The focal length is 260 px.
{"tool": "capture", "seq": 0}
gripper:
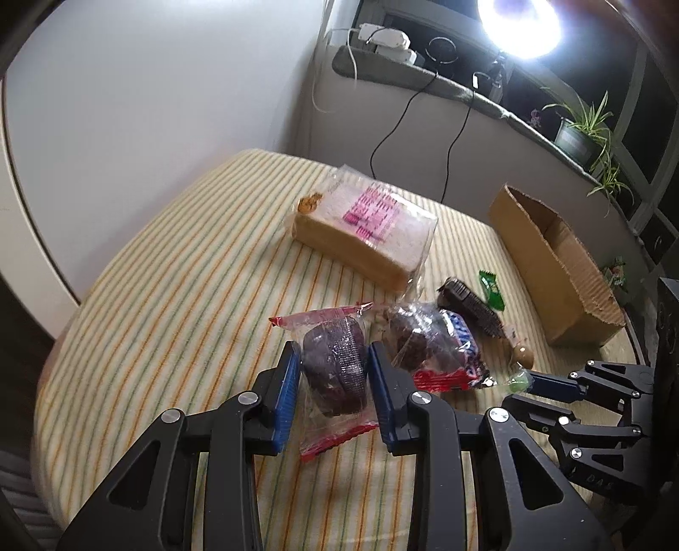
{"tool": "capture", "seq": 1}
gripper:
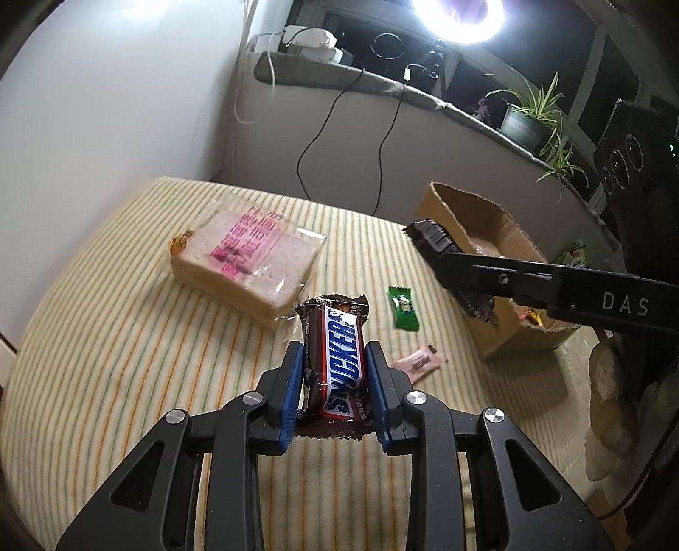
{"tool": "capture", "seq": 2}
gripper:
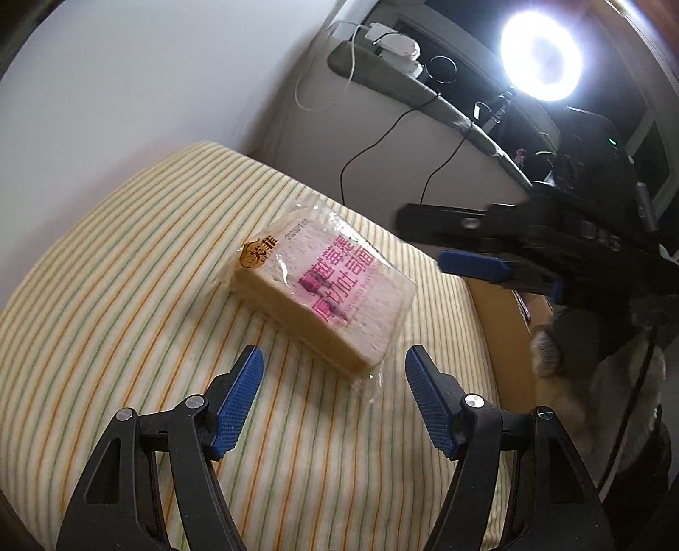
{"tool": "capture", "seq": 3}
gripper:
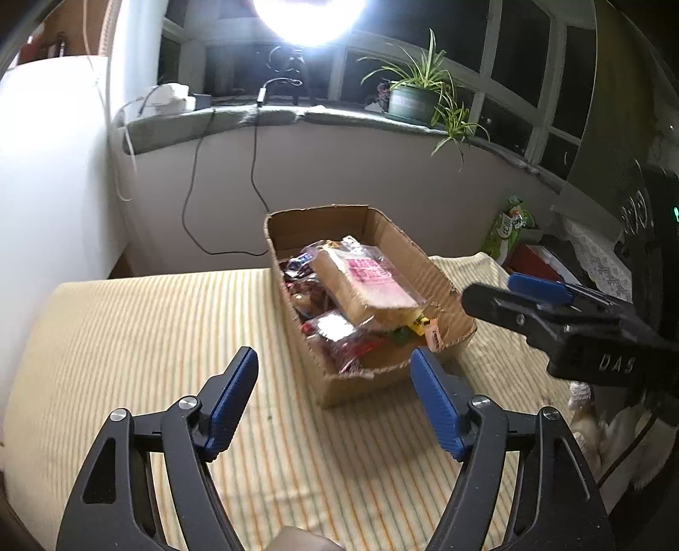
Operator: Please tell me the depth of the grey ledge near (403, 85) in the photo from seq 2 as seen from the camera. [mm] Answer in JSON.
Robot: {"result_mm": 408}
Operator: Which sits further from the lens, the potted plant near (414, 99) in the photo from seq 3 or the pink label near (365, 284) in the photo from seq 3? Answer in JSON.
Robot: {"result": "potted plant"}
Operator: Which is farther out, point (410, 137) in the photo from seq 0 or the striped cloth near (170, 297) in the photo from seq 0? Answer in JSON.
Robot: {"result": "point (410, 137) in the photo from seq 0"}
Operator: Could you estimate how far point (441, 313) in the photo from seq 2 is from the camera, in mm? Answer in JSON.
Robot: {"result_mm": 261}
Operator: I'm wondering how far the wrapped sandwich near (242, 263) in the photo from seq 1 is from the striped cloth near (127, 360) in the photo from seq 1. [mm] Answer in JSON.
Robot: {"result_mm": 114}
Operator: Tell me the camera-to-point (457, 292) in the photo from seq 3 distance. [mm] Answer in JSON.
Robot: {"result_mm": 262}
